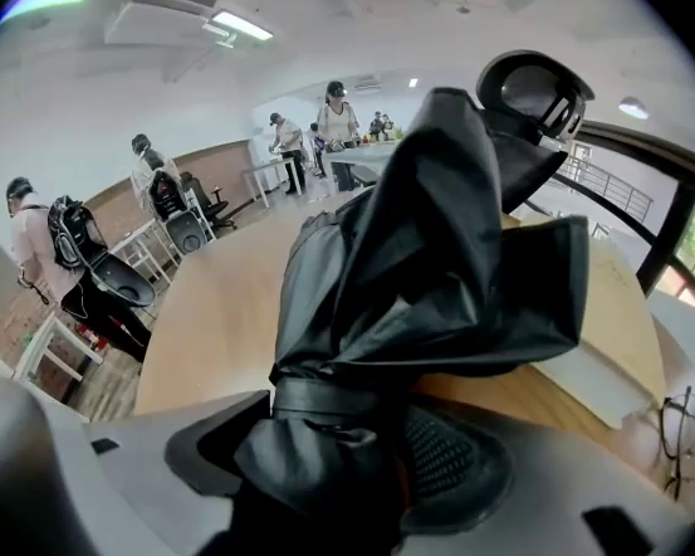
What depth does the camera see the spot at 279,128 at? Reply in plain English.
The camera depth at the spot at 279,128 is 3.01 m.

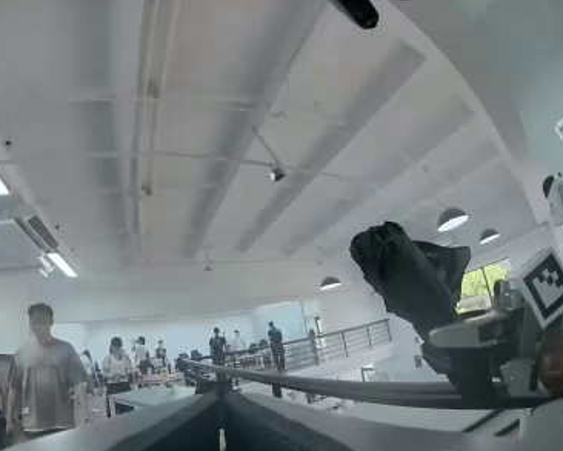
What depth does the camera see the umbrella at 406,274 at? Reply in plain English.
The camera depth at the umbrella at 406,274 is 0.30 m.

